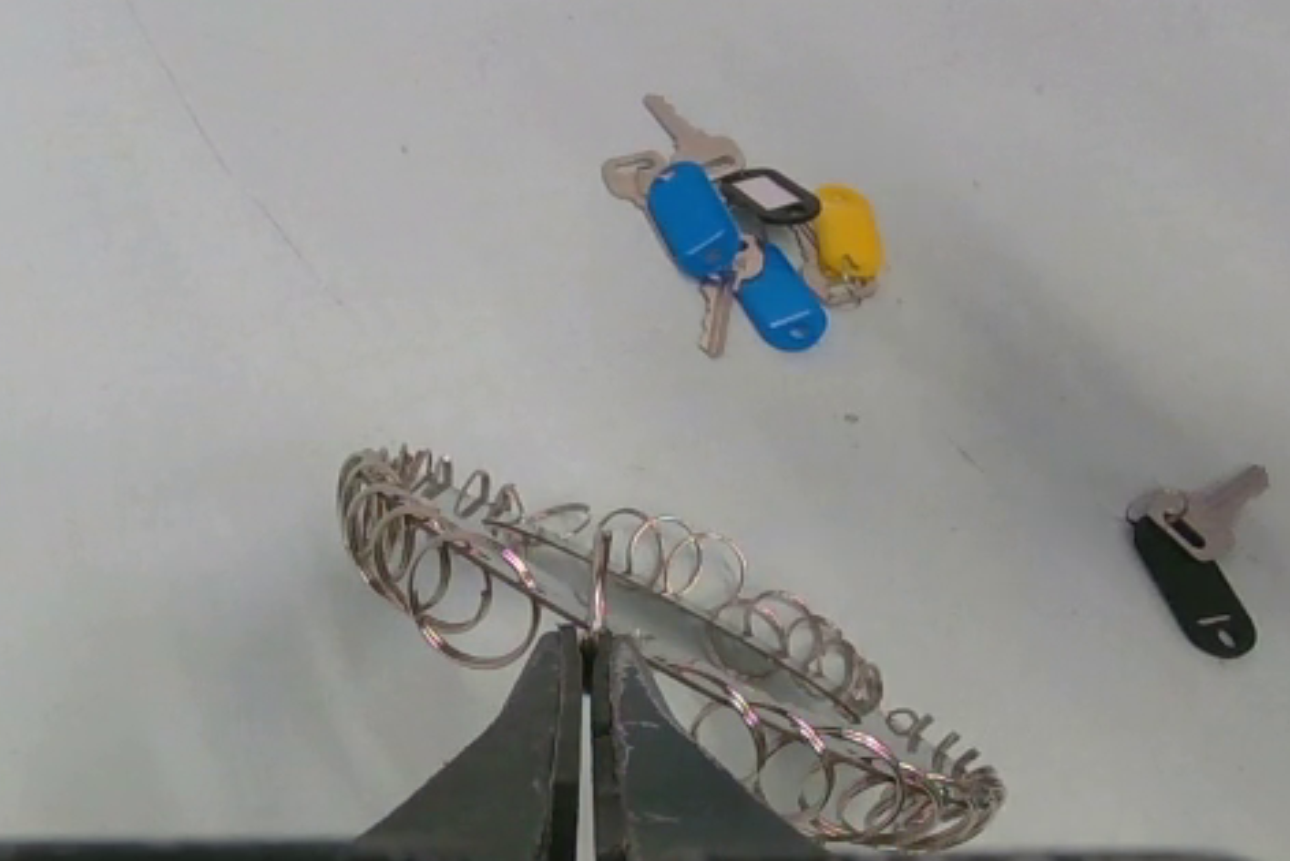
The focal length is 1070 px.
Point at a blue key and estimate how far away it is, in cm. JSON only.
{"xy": [684, 200], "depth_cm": 35.9}
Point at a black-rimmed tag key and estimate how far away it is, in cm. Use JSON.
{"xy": [758, 192], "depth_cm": 37.1}
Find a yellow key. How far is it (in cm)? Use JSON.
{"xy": [848, 239], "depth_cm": 36.3}
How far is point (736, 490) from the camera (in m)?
0.31
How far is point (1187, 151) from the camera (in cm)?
42.6
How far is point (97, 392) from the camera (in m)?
0.30
